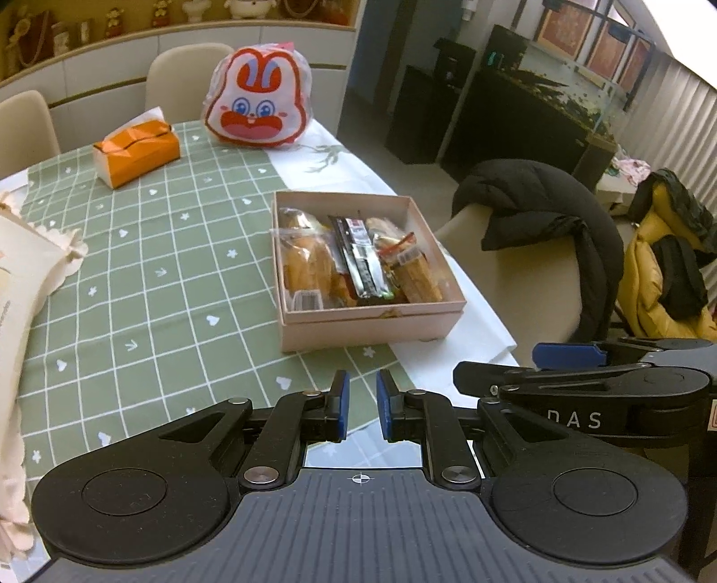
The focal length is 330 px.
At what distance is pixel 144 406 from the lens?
0.878ft

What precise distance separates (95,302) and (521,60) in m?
2.59

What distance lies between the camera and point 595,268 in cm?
53.7

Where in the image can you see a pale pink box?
[368, 314]

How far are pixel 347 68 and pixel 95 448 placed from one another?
1.64m

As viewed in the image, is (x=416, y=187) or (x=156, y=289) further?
(x=416, y=187)

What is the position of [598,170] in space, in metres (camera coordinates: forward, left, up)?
(1.627, -1.523, 0.799)

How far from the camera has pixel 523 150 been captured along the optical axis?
1.79 meters

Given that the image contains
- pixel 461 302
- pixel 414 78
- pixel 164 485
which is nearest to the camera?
pixel 164 485

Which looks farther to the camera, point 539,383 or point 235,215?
point 235,215

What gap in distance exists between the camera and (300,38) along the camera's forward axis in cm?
110.5

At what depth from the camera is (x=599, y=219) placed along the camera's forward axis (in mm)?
549

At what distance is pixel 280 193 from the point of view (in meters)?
0.41

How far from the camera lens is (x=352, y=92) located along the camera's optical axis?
10.500 feet

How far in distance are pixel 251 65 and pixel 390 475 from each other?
0.66m

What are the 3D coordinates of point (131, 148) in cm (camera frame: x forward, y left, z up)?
(43.8, 39.6, 25.5)

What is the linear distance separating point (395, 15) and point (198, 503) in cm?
348.8

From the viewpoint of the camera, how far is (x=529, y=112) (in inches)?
64.72
